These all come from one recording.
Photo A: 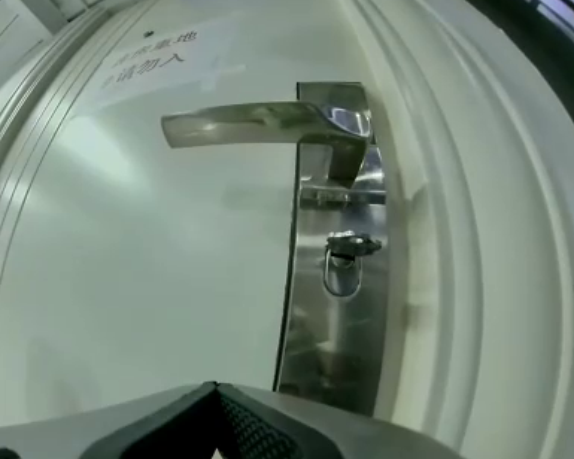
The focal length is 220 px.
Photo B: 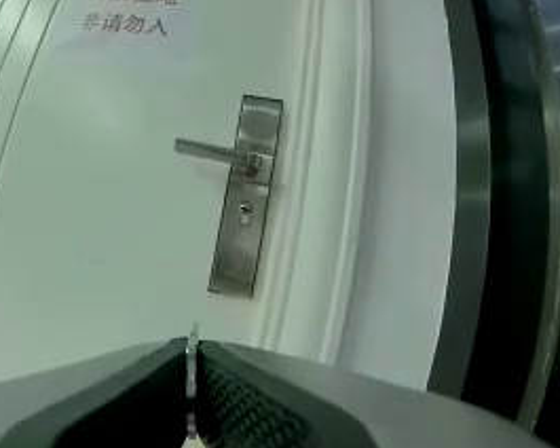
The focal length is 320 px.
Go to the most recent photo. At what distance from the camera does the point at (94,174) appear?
474 mm
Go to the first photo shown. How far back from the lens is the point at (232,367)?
140 mm
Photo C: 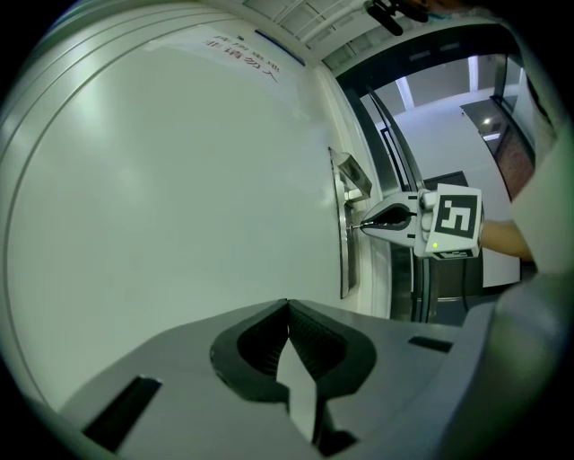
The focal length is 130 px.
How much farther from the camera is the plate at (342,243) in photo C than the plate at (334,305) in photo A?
96 mm
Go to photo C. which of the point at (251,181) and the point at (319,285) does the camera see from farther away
The point at (319,285)
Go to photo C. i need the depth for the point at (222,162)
121 mm
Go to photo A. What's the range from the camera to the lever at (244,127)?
139 mm
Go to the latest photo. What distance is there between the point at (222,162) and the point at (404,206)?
277 mm
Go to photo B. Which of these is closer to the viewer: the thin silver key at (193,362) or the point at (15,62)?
The thin silver key at (193,362)
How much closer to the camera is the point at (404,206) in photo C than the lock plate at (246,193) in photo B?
324 mm
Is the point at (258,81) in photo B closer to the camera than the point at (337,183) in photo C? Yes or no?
No
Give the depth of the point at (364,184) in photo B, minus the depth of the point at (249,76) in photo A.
244 mm
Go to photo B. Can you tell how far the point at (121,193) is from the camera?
482 mm
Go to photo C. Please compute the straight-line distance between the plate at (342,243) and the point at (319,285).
97 mm
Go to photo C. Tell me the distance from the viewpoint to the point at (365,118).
630 mm
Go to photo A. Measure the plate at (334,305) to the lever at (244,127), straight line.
127 mm
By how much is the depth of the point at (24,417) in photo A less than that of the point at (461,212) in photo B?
469 mm
